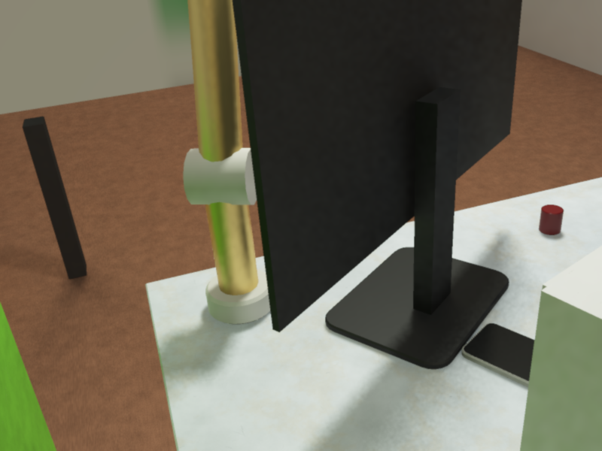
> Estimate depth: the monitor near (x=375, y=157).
around 0.611 m
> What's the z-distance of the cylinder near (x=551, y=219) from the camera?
around 0.914 m
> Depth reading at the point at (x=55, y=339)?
around 2.171 m
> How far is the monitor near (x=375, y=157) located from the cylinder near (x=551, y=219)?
around 0.428 m
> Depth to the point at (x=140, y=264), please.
around 2.579 m
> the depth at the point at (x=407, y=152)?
around 0.664 m
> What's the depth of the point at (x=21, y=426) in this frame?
around 0.815 m
